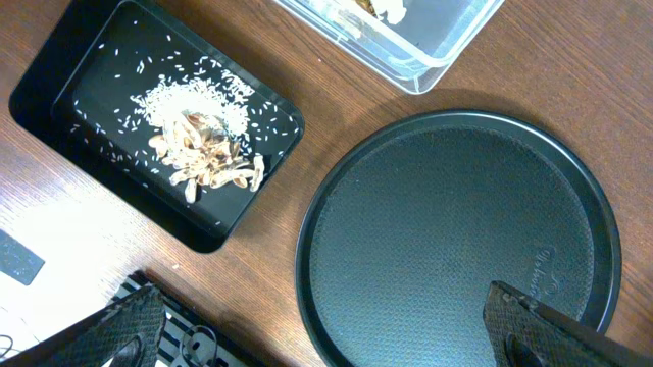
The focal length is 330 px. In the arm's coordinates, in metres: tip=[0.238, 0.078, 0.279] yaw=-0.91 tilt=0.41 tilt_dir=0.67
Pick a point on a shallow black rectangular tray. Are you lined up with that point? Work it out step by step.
Shallow black rectangular tray: at (71, 105)
Where the gripper would land: (328, 202)
Offset right in the picture ≈ -0.299 m
Offset up in the picture ≈ 0.109 m
Picture right, in the arm's axes = (cos(yaw), sin(yaw)) = (cos(-0.91), sin(-0.91)) = (0.614, -0.790)
Picture up, in the arm's axes = (-sin(yaw), cos(yaw)) = (0.790, 0.614)
Move = offset right · picture right + offset up · picture up = -0.299 · (0.614, -0.790) + 0.109 · (0.790, 0.614) = (-0.097, 0.303) m
Target = tip + move = (0.238, 0.078) + (-0.097, 0.303) = (0.141, 0.381) m
Distance to move = √((-0.097)² + 0.303²) = 0.318 m
Lined up (within 0.02 m)? 0.318 ≥ 0.02, so no
